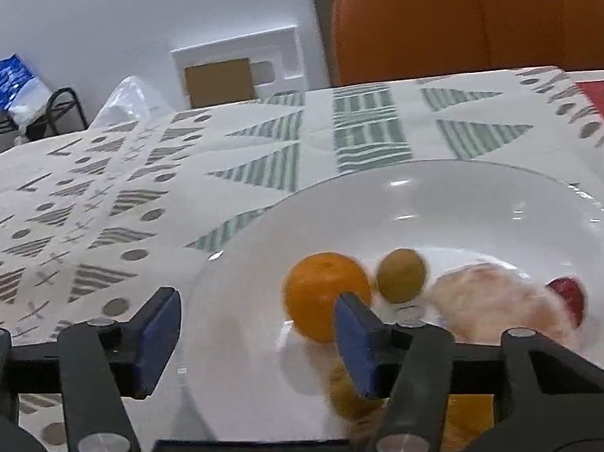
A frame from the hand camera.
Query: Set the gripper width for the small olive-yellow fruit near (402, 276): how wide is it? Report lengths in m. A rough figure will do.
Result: 0.03 metres.
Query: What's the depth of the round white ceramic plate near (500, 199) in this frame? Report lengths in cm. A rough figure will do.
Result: 25 centimetres.
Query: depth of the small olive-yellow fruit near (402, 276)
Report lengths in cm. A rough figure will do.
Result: 23 centimetres.
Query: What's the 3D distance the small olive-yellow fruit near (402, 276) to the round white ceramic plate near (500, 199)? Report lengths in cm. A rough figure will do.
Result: 7 centimetres.
